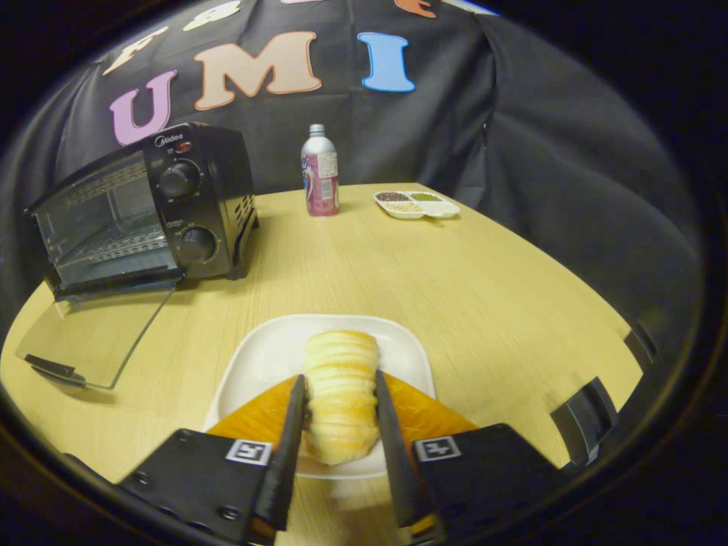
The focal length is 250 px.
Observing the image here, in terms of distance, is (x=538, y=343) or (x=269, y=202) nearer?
(x=538, y=343)

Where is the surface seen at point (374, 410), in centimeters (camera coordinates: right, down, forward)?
(0.7, 8.1, 11.0)

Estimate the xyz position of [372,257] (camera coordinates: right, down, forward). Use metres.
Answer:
(0.012, -0.024, 0.330)

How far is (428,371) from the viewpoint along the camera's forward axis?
15.2 centimetres

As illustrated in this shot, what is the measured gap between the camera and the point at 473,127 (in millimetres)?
658

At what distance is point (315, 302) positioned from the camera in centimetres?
24.6

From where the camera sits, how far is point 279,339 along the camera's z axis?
18.6cm

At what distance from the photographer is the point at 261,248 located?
342 millimetres

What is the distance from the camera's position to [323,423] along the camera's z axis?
0.099 metres

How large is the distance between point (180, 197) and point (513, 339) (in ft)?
1.146

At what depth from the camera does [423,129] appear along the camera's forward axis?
637 millimetres

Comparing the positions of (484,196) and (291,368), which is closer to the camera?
(291,368)

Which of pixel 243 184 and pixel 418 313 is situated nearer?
pixel 418 313

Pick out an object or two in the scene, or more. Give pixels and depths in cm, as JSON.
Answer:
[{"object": "white square plate", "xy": [275, 353], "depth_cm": 17.4}, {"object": "light wooden table", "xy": [496, 304], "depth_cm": 24.2}, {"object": "black toaster oven", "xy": [155, 205], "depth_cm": 17.3}]

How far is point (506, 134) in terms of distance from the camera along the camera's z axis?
0.582 meters

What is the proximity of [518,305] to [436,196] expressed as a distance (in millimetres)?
393

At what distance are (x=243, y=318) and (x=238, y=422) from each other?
0.505ft

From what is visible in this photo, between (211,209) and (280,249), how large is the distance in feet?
0.488
